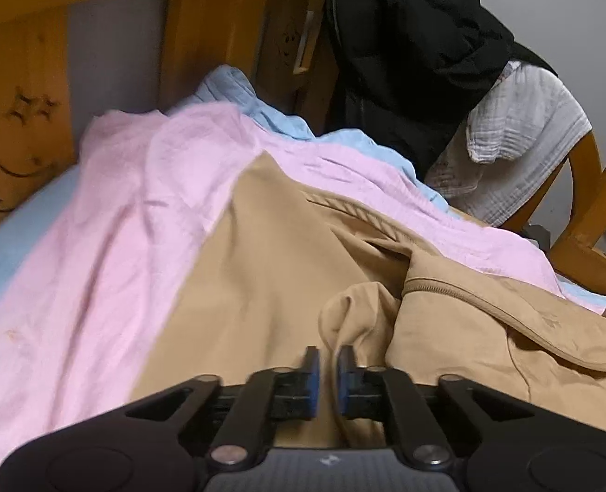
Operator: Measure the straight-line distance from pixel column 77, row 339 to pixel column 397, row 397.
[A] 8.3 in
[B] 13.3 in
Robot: [A]
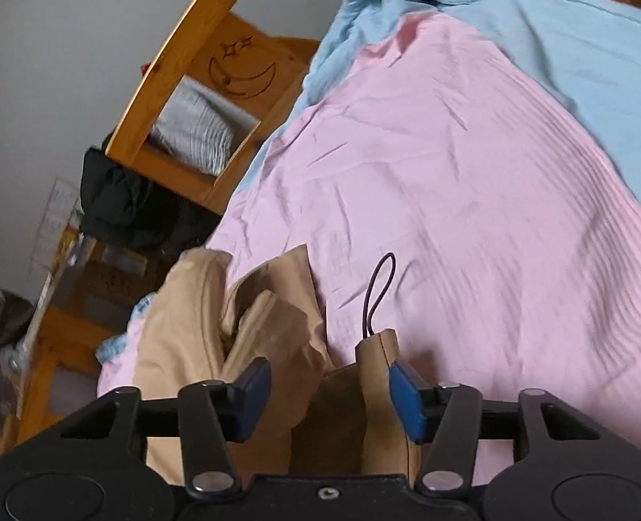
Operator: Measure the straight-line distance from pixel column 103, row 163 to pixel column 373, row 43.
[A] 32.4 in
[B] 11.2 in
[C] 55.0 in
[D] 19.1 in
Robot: [A]
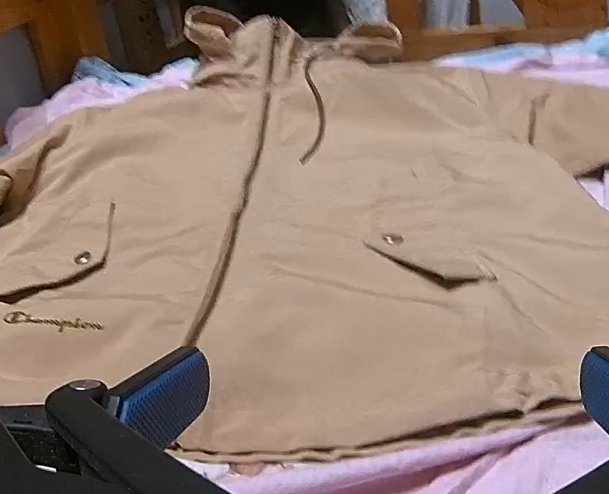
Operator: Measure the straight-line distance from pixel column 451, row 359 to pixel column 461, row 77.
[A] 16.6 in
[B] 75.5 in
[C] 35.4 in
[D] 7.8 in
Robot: [A]
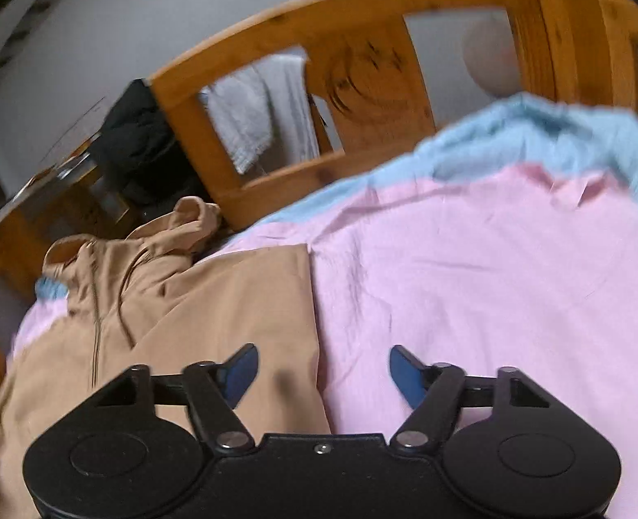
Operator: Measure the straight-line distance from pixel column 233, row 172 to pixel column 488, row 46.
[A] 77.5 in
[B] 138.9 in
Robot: [A]
